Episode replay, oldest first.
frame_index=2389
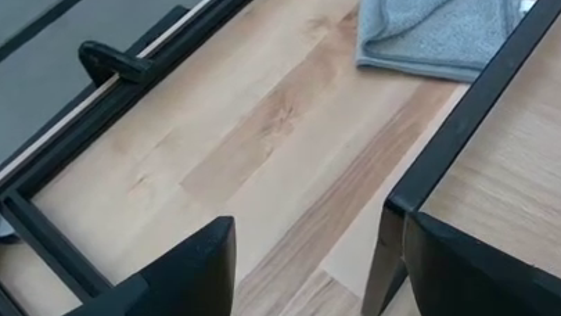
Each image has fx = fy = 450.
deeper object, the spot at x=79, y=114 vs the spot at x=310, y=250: the spot at x=79, y=114
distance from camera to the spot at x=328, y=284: 31.9 centimeters
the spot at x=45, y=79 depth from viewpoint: 159.9 centimeters
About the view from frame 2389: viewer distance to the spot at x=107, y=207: 36.7 centimeters
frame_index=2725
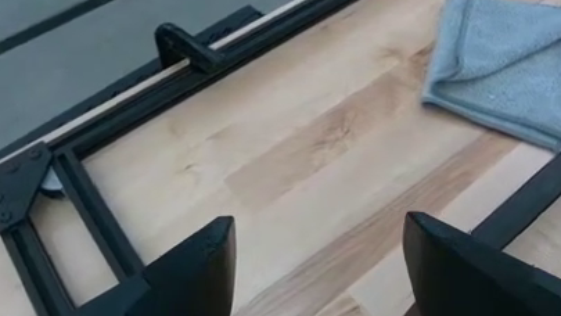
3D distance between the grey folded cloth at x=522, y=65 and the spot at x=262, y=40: 24.9 centimeters
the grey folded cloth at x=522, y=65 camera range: 42.2 centimeters
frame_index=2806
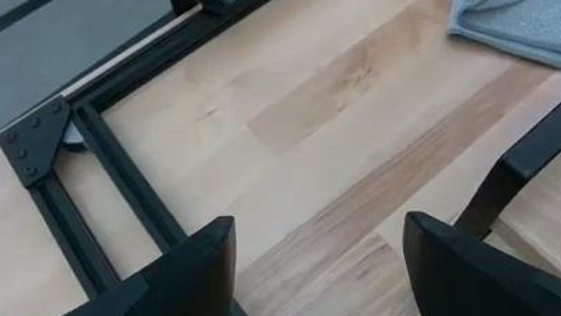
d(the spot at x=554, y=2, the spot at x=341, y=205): 26.1 centimeters
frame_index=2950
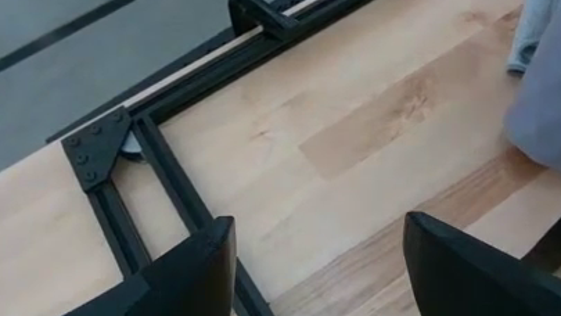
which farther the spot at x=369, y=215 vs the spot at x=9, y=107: the spot at x=9, y=107
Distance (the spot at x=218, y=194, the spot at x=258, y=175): 3.6 centimeters
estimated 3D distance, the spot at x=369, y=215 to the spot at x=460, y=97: 13.4 centimeters
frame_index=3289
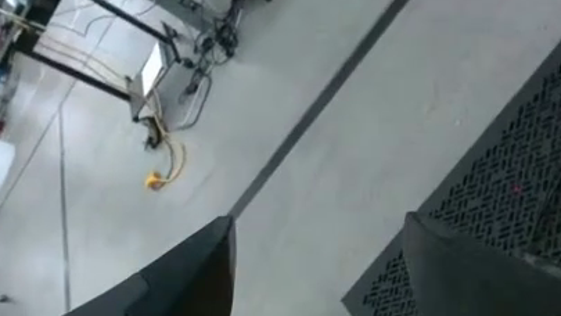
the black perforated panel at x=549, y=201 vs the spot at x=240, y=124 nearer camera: the black perforated panel at x=549, y=201
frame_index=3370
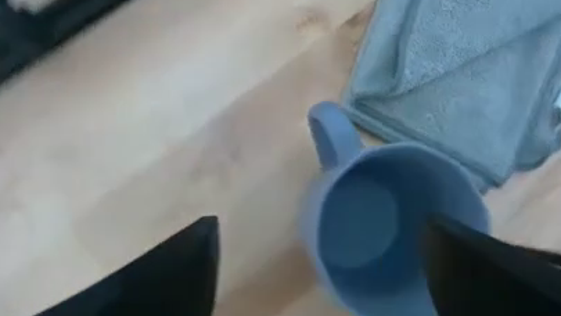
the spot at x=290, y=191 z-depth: 30.5 centimeters
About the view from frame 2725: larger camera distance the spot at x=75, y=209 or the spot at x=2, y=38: the spot at x=2, y=38
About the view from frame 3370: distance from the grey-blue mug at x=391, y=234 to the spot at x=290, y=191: 7.4 centimeters
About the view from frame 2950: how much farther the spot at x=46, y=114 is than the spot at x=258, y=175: 118.7 centimeters
